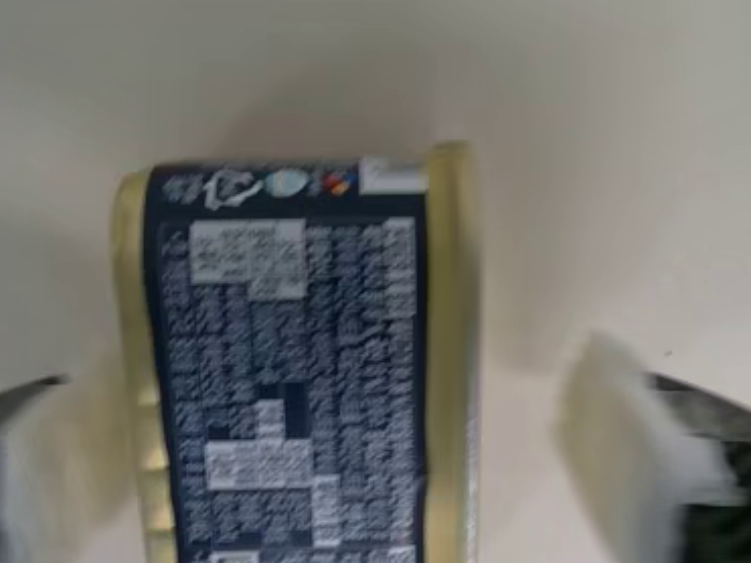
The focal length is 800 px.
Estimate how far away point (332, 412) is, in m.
0.113
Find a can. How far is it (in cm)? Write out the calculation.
Position in the image: (300, 296)
Endpoints: (133, 444), (477, 431)
Size in pixels = √((477 - 133)² + (444 - 431)²) = 344 px
Actual size ≈ 5.0 cm
Distance = focal length · actual size / size in pixels = 800 · 5.0 / 344 = 11.6 cm
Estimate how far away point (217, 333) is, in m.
0.109
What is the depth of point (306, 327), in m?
0.109
